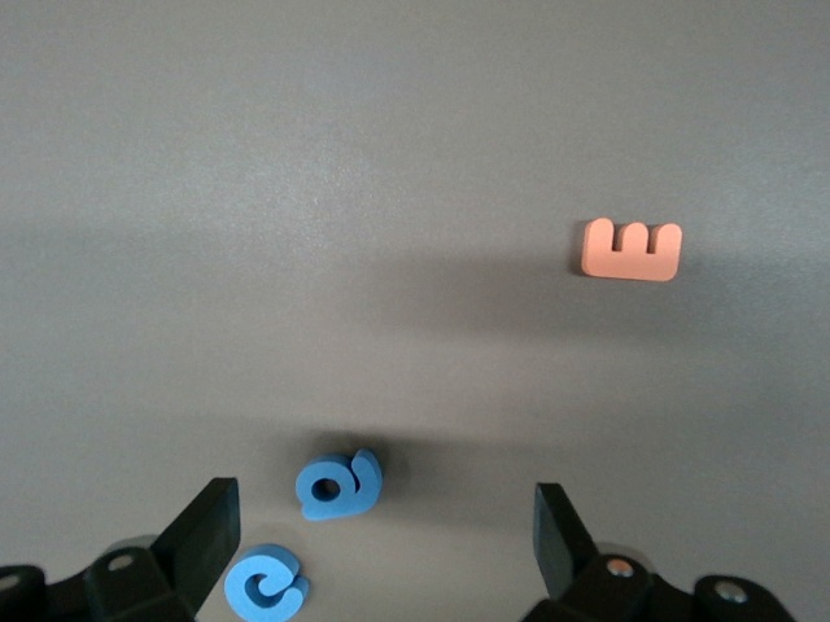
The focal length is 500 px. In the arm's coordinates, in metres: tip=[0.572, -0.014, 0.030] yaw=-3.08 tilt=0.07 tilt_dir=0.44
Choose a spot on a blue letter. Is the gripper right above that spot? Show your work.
Blue letter: at (337, 482)
Where the gripper would land: (398, 462)
Error right in the image ≈ -0.023 m
Error up in the image ≈ -0.005 m
Image right, in the arm's axes = (cos(yaw), sin(yaw)) = (cos(-3.08), sin(-3.08)) = (-0.998, -0.062)
Image up, in the arm's axes = (-sin(yaw), cos(yaw)) = (0.062, -0.998)
Move = error right × image right + error up × image up = -0.023 × (-0.998, -0.062) + (-0.005) × (0.062, -0.998) = (0.023, 0.006) m
Goal = tip + move = (0.572, -0.014) + (0.023, 0.006) = (0.595, -0.008) m
Distance to move = √(0.023² + 0.006²) = 0.024 m
Lined up (within 0.02 m)? 0.024 ≥ 0.02, so no
